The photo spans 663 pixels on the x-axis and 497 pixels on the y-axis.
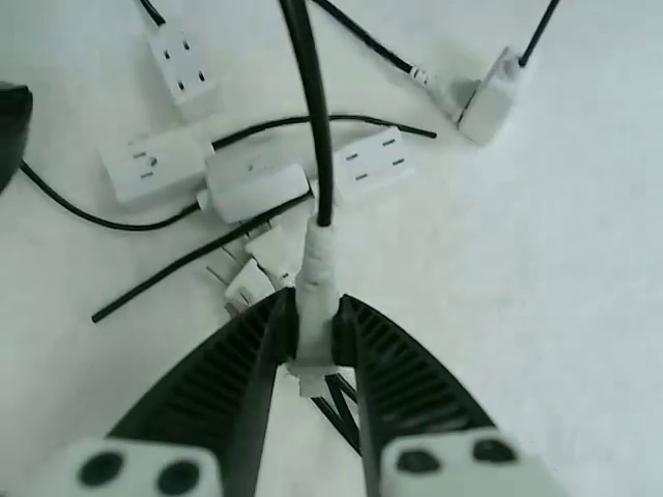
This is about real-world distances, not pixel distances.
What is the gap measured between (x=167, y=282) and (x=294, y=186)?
0.277 ft

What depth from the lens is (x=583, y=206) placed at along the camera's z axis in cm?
26.5

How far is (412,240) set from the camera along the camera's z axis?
0.260m

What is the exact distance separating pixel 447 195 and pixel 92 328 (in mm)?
203

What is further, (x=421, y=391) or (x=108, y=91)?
(x=108, y=91)

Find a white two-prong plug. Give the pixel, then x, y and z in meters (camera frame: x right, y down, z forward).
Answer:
(316, 271), at (-0.002, 0.007, 0.120)

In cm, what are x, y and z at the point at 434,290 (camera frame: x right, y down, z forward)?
(5.8, 2.6, 25.2)

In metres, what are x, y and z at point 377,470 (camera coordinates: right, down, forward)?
(0.008, 0.037, 0.077)

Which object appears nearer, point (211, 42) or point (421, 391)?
point (421, 391)

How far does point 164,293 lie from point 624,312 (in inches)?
9.55

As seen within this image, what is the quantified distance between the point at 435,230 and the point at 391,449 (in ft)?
0.639

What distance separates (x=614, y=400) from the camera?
0.238m

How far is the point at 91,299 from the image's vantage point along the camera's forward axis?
0.247 m

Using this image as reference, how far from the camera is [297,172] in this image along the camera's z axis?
24.3cm

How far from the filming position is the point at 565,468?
0.229 m

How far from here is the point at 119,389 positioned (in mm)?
232

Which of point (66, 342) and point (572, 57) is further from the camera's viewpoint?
point (572, 57)

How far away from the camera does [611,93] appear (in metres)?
0.284
